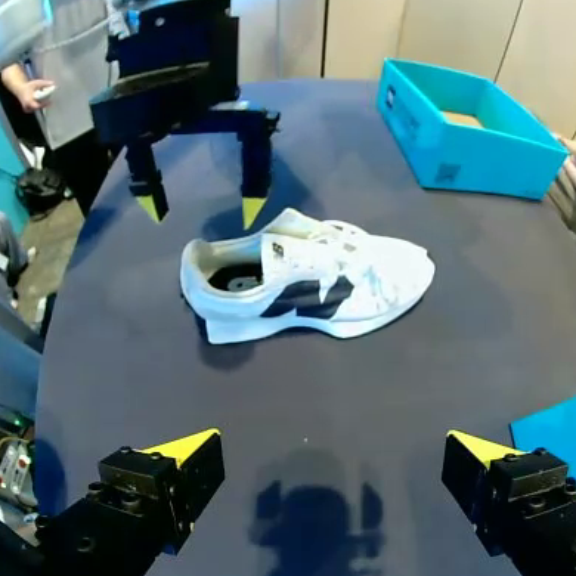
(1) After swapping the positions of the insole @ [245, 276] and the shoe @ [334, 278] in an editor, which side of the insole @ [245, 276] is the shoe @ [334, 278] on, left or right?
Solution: left
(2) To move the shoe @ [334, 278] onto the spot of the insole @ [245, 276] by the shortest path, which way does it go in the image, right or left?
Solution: left
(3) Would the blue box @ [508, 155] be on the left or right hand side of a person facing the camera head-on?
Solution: left
